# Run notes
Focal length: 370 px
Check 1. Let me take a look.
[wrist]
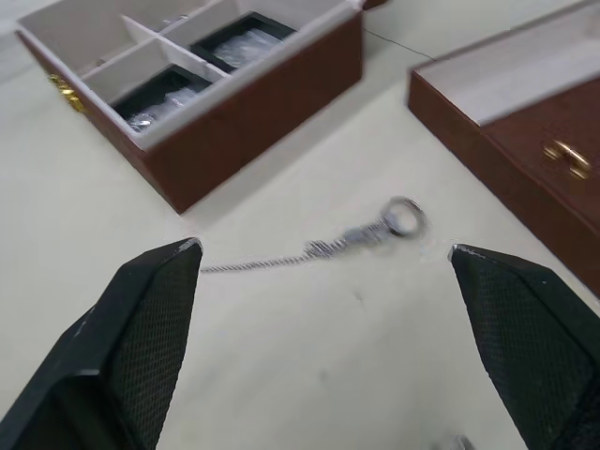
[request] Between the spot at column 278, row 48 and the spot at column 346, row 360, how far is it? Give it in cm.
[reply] 17.1
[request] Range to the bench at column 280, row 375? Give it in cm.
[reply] 16.2
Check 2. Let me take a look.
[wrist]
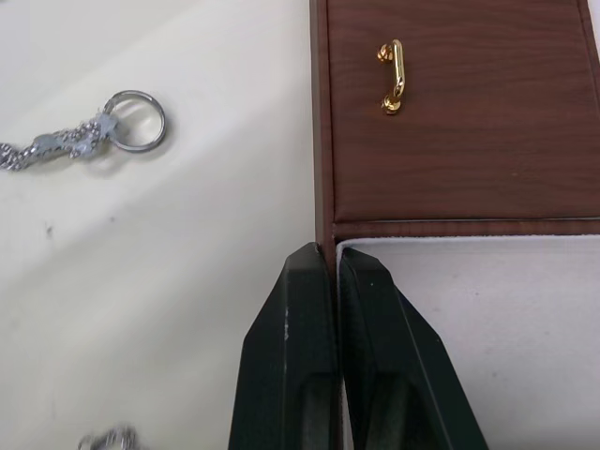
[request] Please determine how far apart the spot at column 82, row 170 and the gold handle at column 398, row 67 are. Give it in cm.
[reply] 11.1
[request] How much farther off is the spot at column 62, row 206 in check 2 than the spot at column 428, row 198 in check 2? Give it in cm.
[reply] 3.3
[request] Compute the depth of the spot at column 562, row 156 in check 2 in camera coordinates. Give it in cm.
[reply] 10.0
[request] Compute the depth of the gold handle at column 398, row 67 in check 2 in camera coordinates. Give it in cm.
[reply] 9.7
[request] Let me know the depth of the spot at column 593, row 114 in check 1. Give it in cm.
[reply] 18.5
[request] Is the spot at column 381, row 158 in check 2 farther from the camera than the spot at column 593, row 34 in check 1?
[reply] No
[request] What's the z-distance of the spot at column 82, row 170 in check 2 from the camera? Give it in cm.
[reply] 12.9
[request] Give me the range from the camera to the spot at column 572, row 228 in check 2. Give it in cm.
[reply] 9.4
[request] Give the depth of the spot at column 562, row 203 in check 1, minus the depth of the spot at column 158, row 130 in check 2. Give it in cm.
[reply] 2.5
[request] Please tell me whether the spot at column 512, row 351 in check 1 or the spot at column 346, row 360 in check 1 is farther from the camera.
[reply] spot at column 346, row 360 in check 1
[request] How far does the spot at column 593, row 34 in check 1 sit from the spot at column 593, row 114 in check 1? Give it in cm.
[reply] 10.8
